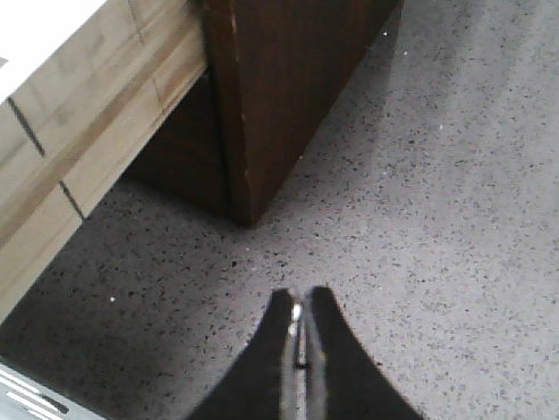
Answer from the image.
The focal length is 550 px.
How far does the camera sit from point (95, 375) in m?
It's roughly 0.275 m from the lens.
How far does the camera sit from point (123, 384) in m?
It's roughly 0.272 m from the lens.
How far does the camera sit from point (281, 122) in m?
It's roughly 0.282 m from the lens.
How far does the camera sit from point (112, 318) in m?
It's roughly 0.290 m from the lens.
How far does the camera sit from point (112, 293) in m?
It's roughly 0.297 m from the lens.
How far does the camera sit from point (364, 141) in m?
It's roughly 0.350 m from the lens.
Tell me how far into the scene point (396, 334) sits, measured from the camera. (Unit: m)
Point (396, 334) sits about 0.280 m away.
